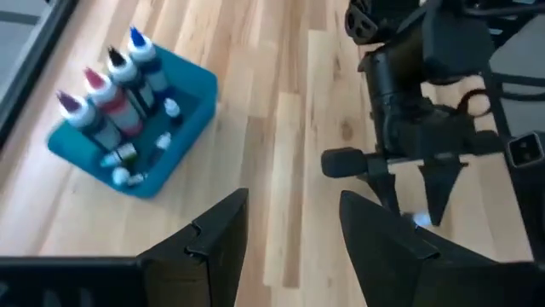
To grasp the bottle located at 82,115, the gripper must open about 0.03 meters.
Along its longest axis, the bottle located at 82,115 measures 0.09 meters.
